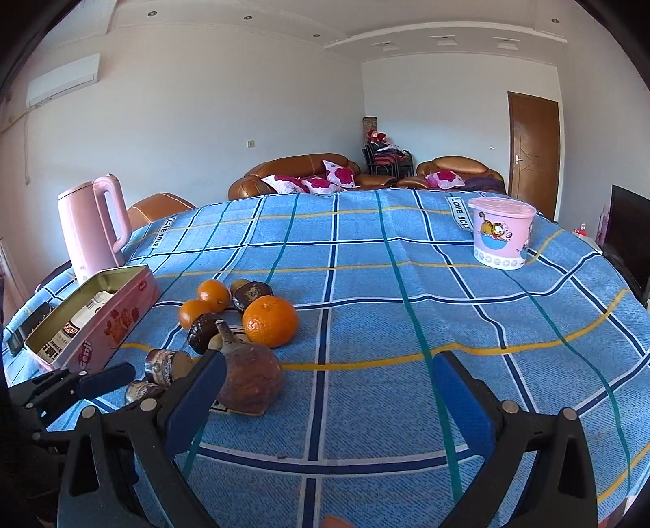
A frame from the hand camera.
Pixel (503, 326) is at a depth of 18.2 centimeters.
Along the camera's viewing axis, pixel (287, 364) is 18.2 centimeters out.
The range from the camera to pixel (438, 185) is 281.2 centimeters.
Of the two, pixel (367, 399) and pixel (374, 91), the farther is pixel (374, 91).
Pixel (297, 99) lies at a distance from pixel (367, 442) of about 366.5 centimeters.
